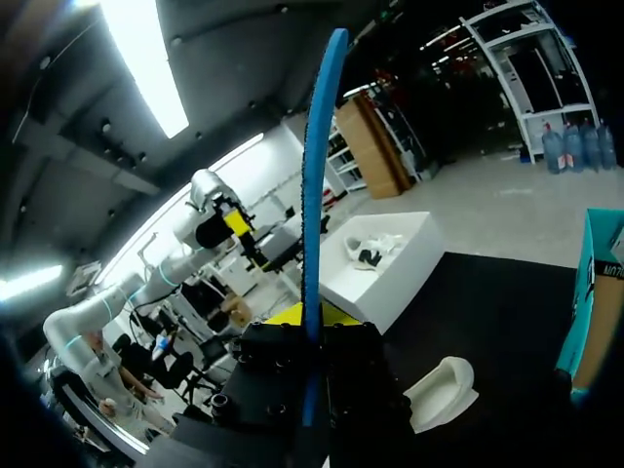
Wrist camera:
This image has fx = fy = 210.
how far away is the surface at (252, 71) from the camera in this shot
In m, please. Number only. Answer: 2.90
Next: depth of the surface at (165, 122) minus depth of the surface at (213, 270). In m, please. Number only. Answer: -2.66
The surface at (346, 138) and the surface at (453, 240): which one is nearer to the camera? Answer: surface at (453, 240)
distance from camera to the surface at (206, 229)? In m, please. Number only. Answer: 0.37
